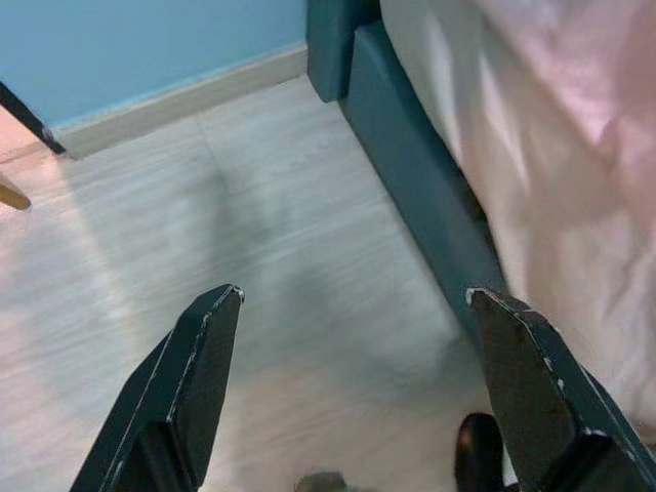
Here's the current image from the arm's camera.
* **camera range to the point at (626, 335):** 32 centimetres
